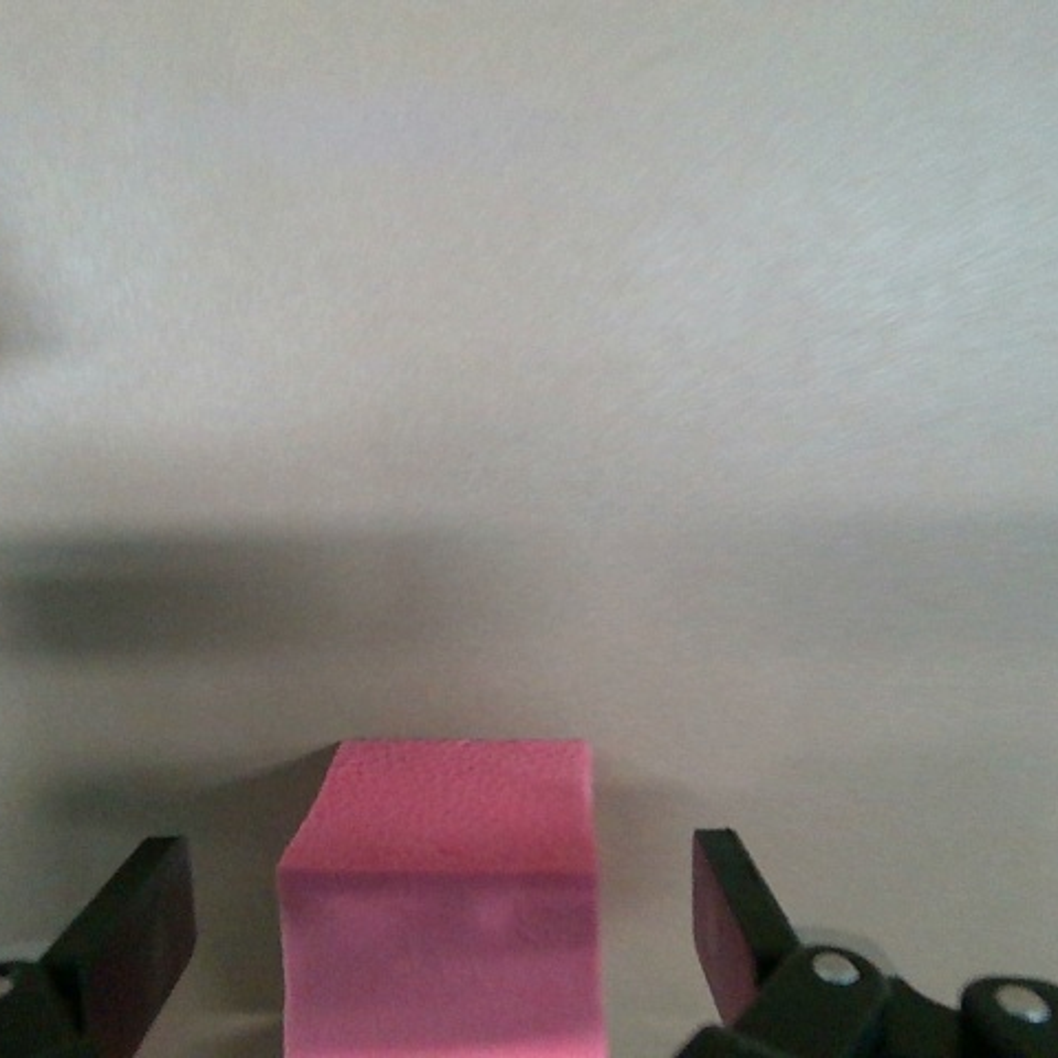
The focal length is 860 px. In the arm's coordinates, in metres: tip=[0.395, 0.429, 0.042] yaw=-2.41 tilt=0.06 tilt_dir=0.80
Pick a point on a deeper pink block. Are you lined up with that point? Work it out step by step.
Deeper pink block: pixel (439, 869)
Where the gripper would land: (445, 842)
Gap right in the image ≈ 0.001 m
Gap up in the image ≈ 0.004 m
Image right, in the arm's axes = (cos(yaw), sin(yaw)) = (cos(-2.41), sin(-2.41)) = (-0.744, -0.668)
Image up, in the arm's axes = (-sin(yaw), cos(yaw)) = (0.668, -0.744)
Move = gap right · image right + gap up · image up = 0.001 · (-0.744, -0.668) + 0.004 · (0.668, -0.744) = (0.002, -0.004) m
New position = tip + move = (0.395, 0.429) + (0.002, -0.004) = (0.397, 0.425) m
Distance to move = √(0.002² + (-0.004)²) = 0.004 m
Lined up (within 0.02 m)? 0.004 < 0.02, so yes
